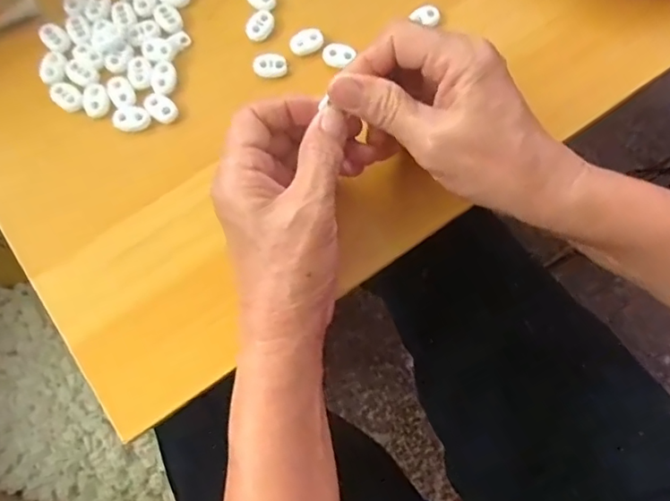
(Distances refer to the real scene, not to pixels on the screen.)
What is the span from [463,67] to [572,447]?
0.316 m

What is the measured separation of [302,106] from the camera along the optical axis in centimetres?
29.2

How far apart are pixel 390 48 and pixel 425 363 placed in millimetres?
292

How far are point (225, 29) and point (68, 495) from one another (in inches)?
25.00

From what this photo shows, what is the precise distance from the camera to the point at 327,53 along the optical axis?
1.190 feet

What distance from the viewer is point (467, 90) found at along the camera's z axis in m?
0.262

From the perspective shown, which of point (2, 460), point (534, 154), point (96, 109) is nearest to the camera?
point (534, 154)

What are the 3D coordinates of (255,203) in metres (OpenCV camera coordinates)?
(-0.039, -0.023, 0.268)

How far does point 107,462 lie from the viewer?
0.727 meters

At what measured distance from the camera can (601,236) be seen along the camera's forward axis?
0.273 m

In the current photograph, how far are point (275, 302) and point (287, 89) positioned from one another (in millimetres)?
165

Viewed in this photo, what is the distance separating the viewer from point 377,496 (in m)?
0.446

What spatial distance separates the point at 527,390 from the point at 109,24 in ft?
1.360

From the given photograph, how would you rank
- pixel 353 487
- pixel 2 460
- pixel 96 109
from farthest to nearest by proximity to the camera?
pixel 2 460 > pixel 353 487 > pixel 96 109

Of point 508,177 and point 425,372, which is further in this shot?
point 425,372

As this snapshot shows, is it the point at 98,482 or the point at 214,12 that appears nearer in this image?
the point at 214,12

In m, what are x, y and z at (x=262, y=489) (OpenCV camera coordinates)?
(-0.033, 0.108, 0.249)

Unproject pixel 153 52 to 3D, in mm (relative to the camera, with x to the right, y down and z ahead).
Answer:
(-117, -129, 357)

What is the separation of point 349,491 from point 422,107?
0.321 m

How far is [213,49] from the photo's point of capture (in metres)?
0.367

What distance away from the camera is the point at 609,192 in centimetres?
26.9

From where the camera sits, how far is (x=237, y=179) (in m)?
0.271
